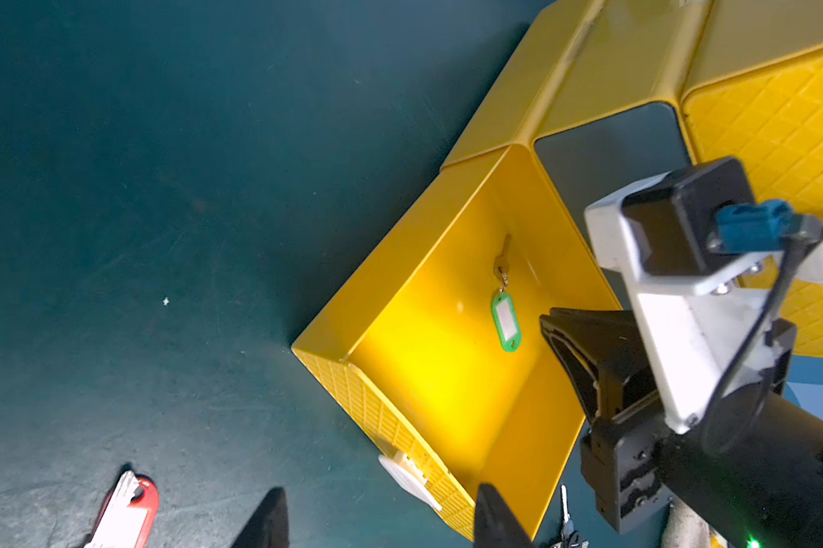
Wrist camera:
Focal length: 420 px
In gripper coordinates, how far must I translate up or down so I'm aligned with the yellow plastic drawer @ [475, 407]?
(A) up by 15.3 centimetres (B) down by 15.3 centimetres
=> B
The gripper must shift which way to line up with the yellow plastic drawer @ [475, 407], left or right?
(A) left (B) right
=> B
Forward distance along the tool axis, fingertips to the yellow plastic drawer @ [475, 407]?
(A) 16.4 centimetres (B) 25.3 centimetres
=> A
